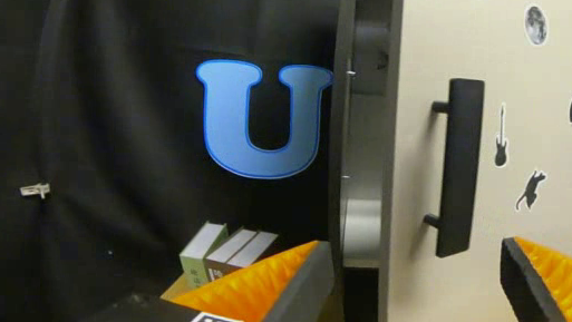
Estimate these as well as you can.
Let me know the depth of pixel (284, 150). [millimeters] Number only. 873
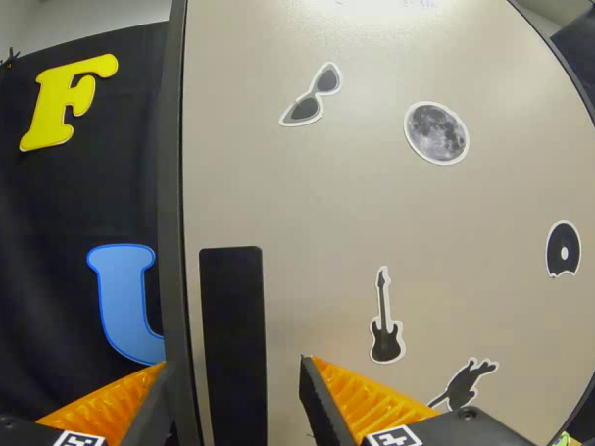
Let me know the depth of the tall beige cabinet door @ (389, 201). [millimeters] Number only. 178
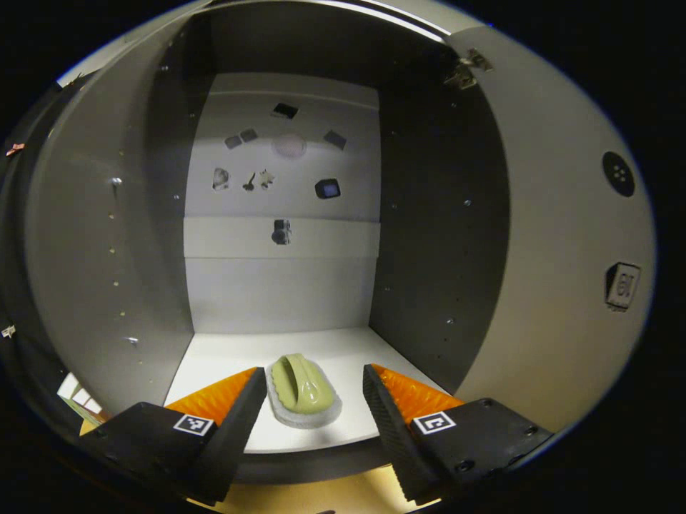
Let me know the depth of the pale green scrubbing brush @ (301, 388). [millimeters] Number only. 202
